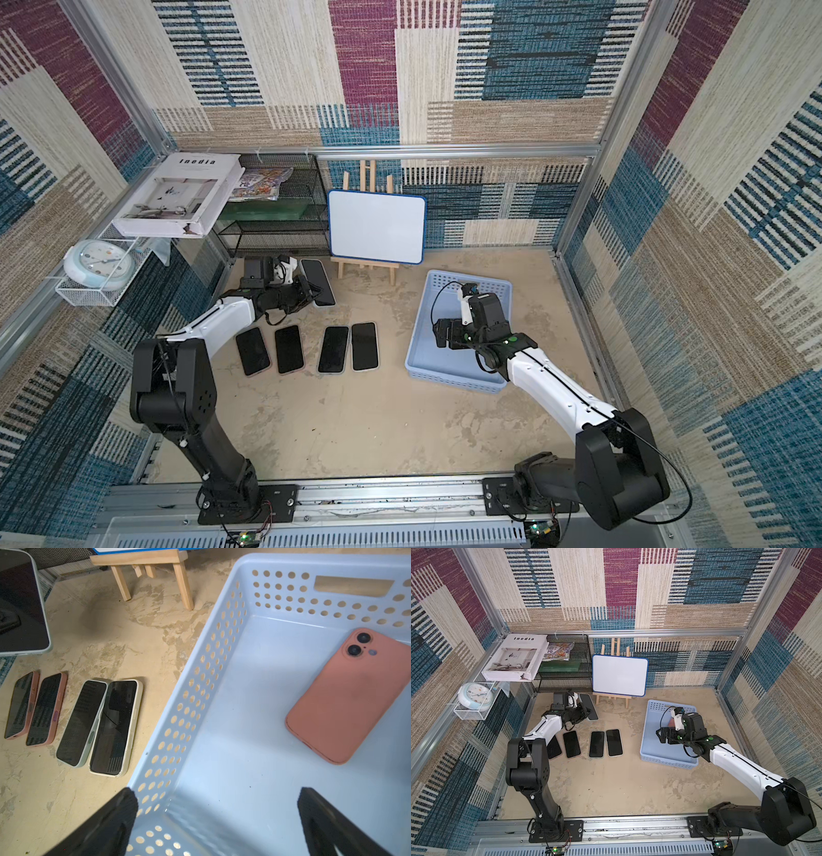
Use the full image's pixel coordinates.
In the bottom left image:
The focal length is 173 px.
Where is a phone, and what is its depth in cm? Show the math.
Location: (352, 697)
Endpoints: (309, 748), (393, 639)
Size in the image = sqrt((393 - 309)^2 + (748 - 639)^2) = 138 px
Actual size: about 15.3 cm
Distance from the camera = focal length * actual size / size in the image = 173 * 15.3 / 138 = 19.2 cm
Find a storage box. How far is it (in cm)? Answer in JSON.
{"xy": [280, 596], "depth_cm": 23.1}
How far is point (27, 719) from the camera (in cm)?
39.1
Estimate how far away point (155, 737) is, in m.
0.182
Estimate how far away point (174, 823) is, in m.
0.223
